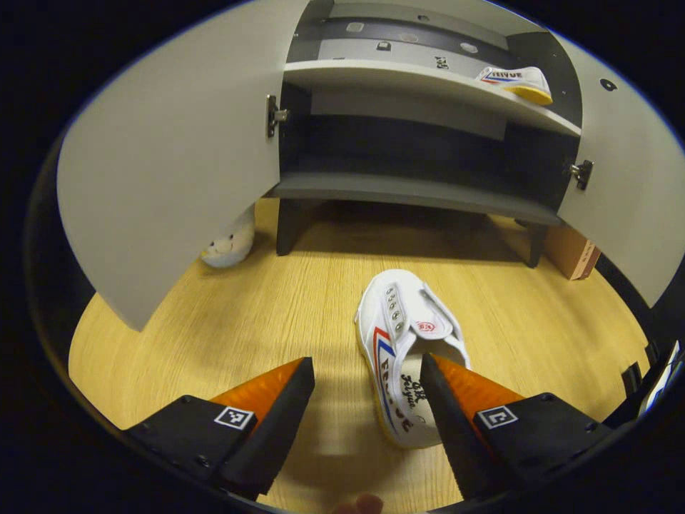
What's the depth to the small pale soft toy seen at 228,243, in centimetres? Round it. Around 29 cm.
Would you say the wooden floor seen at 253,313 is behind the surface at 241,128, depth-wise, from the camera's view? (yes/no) Yes.
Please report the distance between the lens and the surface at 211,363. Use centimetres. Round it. Roughly 21 cm.
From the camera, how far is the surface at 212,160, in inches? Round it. Maybe 6 in.
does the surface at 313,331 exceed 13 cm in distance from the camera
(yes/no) Yes.
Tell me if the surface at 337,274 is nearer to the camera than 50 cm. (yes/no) Yes.
